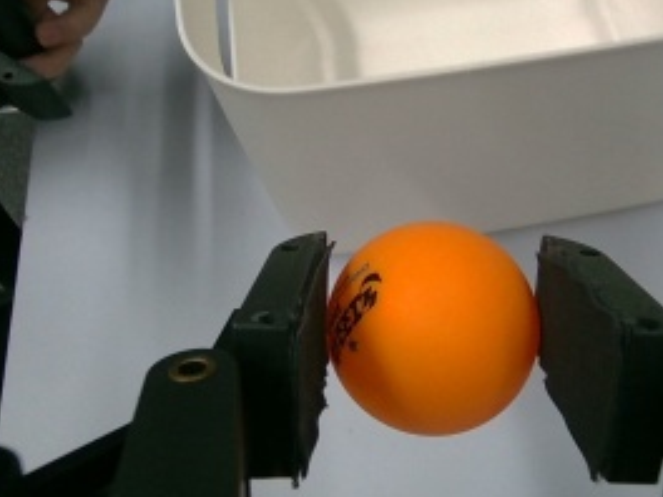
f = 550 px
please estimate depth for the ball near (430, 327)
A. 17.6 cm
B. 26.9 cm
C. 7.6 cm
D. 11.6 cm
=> C. 7.6 cm
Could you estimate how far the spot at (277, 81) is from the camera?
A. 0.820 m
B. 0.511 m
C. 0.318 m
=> C. 0.318 m
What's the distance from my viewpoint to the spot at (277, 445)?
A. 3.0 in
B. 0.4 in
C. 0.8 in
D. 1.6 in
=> A. 3.0 in
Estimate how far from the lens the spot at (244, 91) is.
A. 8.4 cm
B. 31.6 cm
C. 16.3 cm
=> C. 16.3 cm
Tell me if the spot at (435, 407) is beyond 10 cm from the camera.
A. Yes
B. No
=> B. No
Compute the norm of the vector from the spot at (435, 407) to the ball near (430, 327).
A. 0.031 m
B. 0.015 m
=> B. 0.015 m
